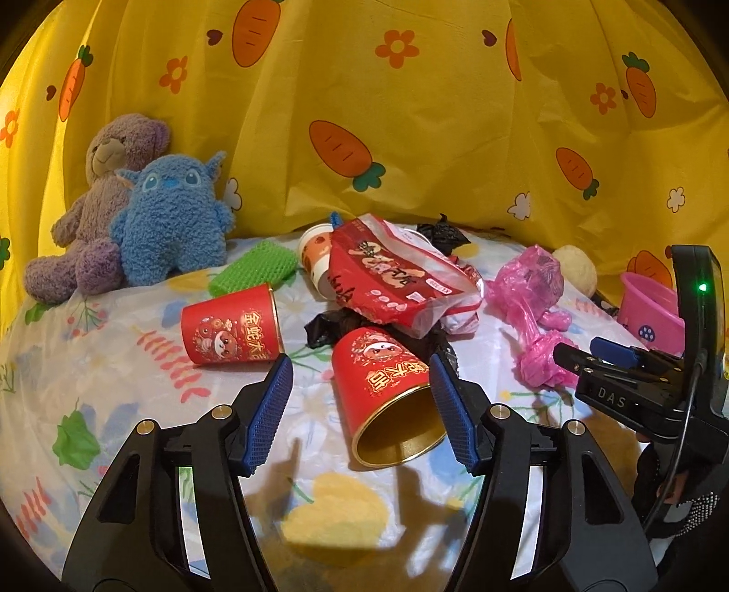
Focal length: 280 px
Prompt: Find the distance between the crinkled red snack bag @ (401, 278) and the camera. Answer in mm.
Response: 221 millimeters

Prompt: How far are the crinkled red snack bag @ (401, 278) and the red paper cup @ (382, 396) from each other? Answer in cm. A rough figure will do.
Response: 11 centimeters

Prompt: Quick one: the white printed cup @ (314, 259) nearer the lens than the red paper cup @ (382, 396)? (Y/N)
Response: N

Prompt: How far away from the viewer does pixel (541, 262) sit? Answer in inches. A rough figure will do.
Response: 11 inches

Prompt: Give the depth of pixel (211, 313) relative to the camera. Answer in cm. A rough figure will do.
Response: 20 centimeters

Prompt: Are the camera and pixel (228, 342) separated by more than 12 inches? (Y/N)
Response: N

